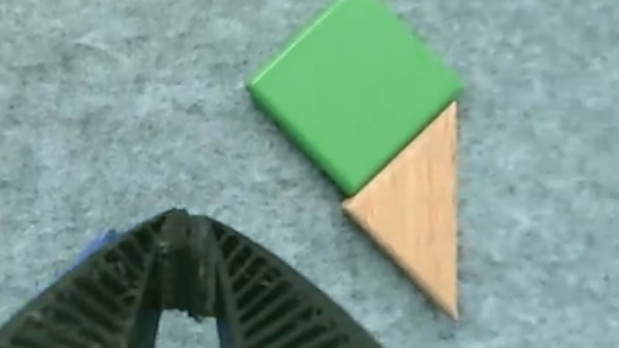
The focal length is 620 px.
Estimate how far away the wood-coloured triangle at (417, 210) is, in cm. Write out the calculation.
Real size ≈ 2.4 cm
Opposite edges: (346, 210), (457, 210)
Apparent size = 457 - 346 = 111 px
Depth = focal length * real size / apparent size = 620 * 2.4 / 111 = 13.4 cm
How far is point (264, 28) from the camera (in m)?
0.149
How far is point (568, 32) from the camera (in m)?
0.149
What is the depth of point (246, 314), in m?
0.097
